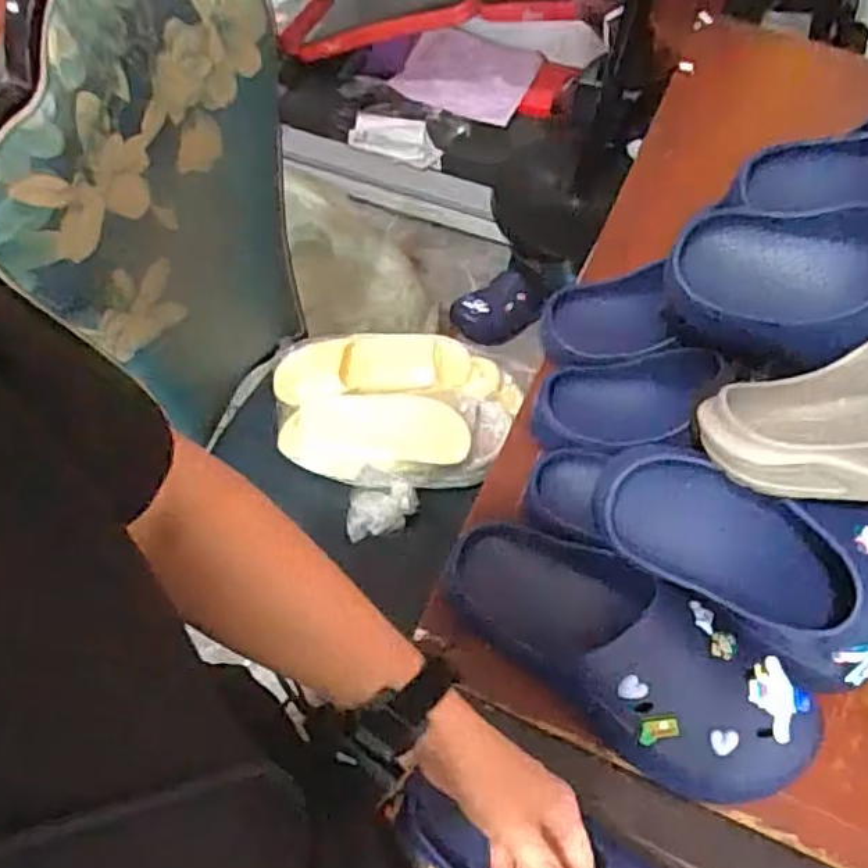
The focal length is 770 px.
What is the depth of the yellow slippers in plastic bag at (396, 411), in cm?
113.8
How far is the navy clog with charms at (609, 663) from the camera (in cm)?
59.7
